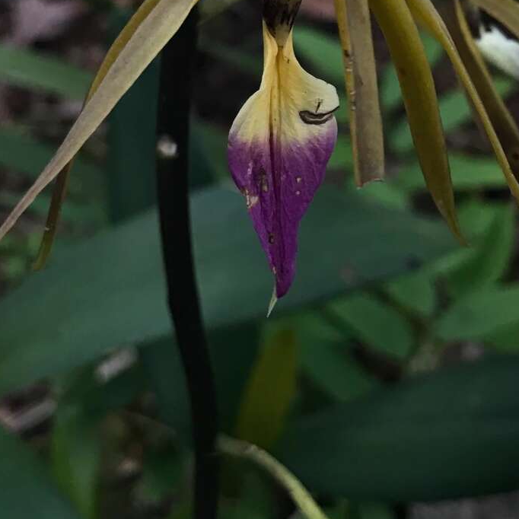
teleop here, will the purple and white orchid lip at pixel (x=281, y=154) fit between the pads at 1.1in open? yep
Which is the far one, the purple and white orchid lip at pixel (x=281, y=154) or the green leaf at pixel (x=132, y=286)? green leaf
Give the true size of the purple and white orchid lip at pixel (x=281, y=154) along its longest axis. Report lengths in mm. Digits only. 36
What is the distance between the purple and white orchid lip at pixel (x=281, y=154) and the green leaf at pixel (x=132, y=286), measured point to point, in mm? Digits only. 128
